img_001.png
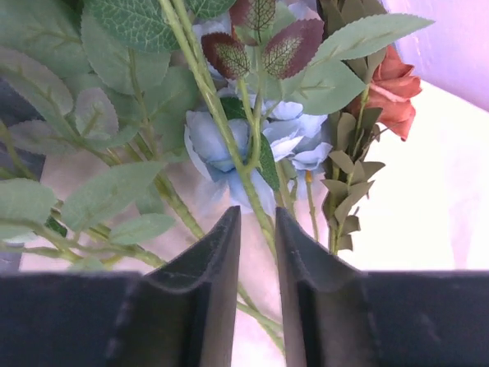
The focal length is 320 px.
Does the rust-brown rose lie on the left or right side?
right
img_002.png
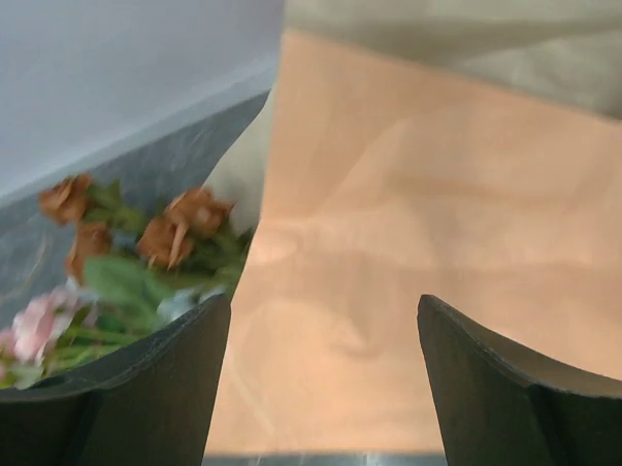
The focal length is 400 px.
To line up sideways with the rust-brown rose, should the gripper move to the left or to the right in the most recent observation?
left
